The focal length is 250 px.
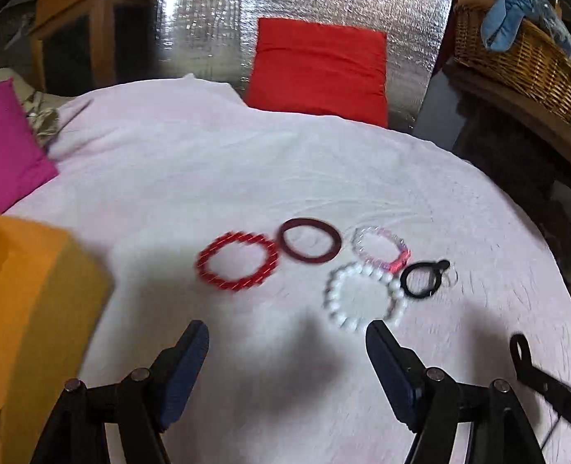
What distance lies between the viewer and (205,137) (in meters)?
0.39

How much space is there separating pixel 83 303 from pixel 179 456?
0.12 meters

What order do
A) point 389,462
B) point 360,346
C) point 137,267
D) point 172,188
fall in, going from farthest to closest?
point 172,188, point 137,267, point 360,346, point 389,462

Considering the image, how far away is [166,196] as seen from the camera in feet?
0.84

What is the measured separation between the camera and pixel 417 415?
56mm

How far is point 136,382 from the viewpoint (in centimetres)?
6.0

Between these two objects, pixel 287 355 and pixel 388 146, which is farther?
pixel 388 146

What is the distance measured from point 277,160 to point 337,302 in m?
0.22

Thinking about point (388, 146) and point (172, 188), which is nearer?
point (172, 188)

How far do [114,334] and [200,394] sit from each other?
7.9 cm

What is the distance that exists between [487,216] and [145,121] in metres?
0.63

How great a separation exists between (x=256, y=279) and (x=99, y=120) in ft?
1.63

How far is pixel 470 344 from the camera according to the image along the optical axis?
161 mm

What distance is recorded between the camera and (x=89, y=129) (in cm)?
37.7

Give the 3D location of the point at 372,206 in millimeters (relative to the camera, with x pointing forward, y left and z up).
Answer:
(276, -98, 30)

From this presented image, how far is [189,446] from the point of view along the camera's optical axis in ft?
0.33

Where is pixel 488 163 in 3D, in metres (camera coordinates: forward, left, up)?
(0.735, -0.794, 0.296)

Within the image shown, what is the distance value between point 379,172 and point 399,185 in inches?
1.47

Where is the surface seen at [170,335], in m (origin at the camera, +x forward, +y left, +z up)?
(0.151, 0.079, -0.069)

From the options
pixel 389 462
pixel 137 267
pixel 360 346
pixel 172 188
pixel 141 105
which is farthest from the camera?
pixel 141 105

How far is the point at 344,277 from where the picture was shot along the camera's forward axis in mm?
199

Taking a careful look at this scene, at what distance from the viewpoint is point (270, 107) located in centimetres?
60.2
